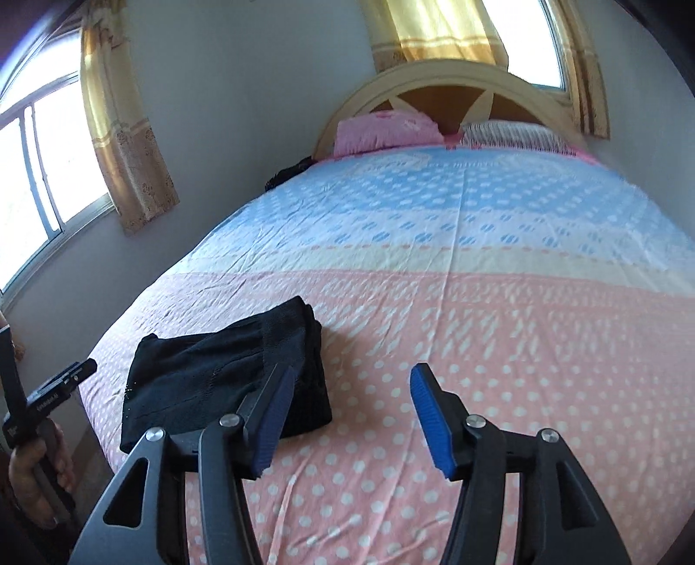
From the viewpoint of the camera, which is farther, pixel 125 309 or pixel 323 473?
pixel 125 309

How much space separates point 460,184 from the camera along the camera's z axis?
0.620m

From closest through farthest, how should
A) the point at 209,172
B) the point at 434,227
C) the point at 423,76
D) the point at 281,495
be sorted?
the point at 281,495
the point at 434,227
the point at 423,76
the point at 209,172

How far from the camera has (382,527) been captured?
13.5 cm

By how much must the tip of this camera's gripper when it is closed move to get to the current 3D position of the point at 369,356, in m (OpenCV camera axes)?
(0.018, 0.021, 0.141)

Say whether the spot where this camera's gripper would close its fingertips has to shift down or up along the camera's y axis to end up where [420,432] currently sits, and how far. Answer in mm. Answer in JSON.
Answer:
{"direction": "down", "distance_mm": 69}

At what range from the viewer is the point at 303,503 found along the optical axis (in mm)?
163

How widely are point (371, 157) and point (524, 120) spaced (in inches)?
41.09

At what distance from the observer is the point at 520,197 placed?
19.34 inches

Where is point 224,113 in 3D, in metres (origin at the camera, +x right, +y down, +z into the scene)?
(-0.923, -1.371, 1.448)

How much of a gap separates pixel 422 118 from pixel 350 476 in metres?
1.502

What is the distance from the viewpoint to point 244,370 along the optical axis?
0.828ft

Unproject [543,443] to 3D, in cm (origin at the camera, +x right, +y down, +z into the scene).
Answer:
(5.8, 4.3, 5.6)

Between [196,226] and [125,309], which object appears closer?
[125,309]

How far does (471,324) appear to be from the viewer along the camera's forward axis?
26.6 centimetres

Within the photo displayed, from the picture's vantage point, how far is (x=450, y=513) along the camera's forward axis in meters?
0.128

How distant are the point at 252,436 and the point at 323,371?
187 mm

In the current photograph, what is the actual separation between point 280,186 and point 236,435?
3.994 ft

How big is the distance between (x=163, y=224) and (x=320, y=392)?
1.527m

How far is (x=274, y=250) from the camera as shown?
0.534 m

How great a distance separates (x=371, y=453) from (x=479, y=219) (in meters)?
0.436

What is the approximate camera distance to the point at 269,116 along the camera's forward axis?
1669 mm

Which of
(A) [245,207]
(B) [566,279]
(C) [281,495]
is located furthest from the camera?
(A) [245,207]

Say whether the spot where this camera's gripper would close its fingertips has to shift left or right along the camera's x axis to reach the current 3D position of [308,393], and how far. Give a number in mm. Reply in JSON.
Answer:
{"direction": "left", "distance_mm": 36}

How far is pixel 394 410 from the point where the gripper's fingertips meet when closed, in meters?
0.109

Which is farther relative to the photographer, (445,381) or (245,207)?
(245,207)

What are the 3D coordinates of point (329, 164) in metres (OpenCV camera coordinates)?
(-0.110, -0.694, 1.241)
